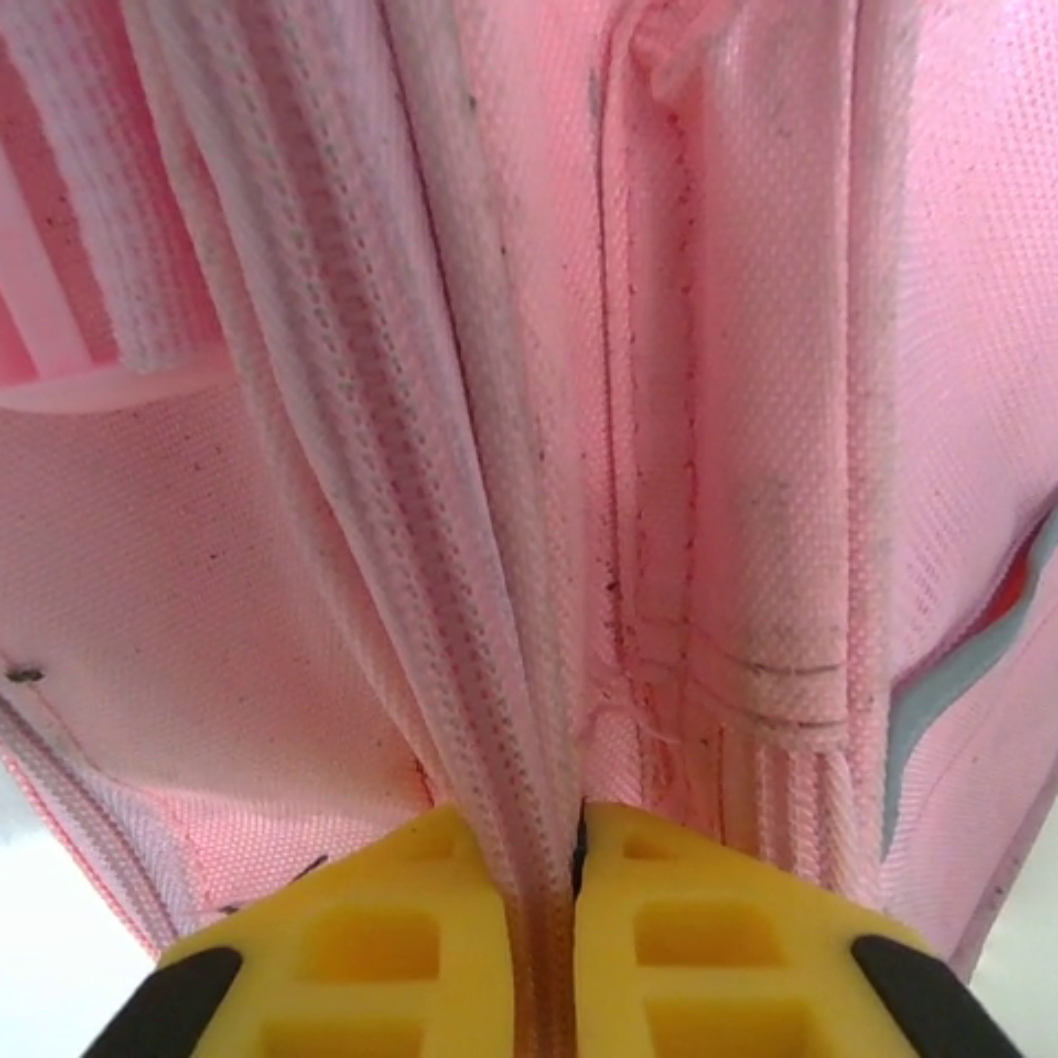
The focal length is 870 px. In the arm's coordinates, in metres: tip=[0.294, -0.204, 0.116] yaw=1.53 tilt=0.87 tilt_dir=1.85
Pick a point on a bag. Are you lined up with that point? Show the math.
Bag: pixel (378, 408)
Going straight down, the gripper lands at: (397, 776)
Offset right in the image: about -0.023 m
Offset up in the image: about 0.049 m
Image right, in the arm's axes = (cos(yaw), sin(yaw)) = (cos(1.53), sin(1.53)) = (0.041, 0.999)
Image up, in the arm's axes = (-sin(yaw), cos(yaw)) = (-0.999, 0.041)
Move = offset right * image right + offset up * image up = -0.023 * (0.041, 0.999) + 0.049 * (-0.999, 0.041) = (-0.050, -0.021) m
Target = tip + move = (0.294, -0.204) + (-0.050, -0.021) = (0.244, -0.225) m
Length of the move = sqrt((-0.050)^2 + (-0.021)^2) = 0.054 m
Lined up (within 0.02 m)? 0.054 >= 0.02, so no
